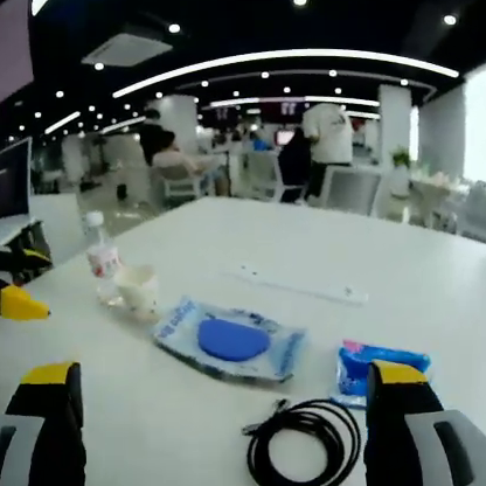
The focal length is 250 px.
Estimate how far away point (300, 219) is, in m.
0.82
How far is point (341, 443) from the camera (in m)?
0.18
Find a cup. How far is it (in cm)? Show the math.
Position in the image: (136, 300)
Edge pixels: (119, 292), (157, 292)
Size in pixels = 157 - 119 = 38 px
Actual size: about 5.9 cm
Distance = focal length * actual size / size in pixels = 250 * 5.9 / 38 = 38.8 cm
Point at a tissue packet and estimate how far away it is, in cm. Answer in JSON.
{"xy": [174, 333], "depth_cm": 35.1}
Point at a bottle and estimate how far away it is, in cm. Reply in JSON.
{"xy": [102, 251], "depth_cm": 38.6}
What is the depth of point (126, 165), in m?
4.89
